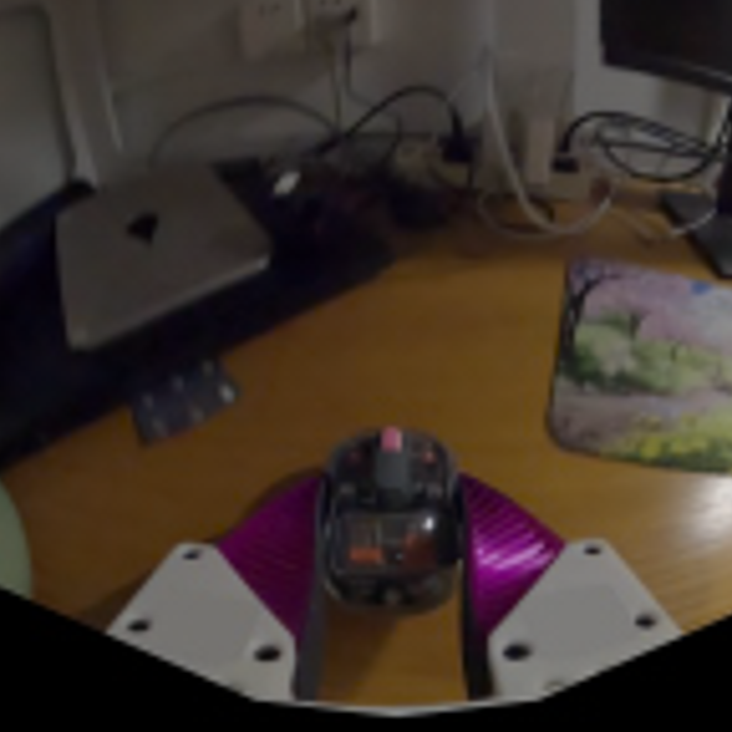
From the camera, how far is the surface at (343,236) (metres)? Around 0.363m
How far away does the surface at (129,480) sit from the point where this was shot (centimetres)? Around 24.5cm
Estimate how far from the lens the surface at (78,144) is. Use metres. Around 0.518m
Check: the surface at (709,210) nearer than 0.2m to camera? No
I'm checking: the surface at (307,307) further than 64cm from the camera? No
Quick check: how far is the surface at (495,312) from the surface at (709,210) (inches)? Around 14.1in
